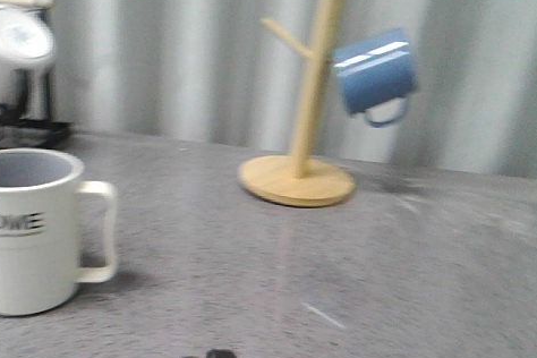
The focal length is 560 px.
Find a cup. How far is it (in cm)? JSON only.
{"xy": [15, 196], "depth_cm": 34.4}
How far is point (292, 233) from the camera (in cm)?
52.8
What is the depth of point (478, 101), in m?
0.717
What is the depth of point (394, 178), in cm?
67.4
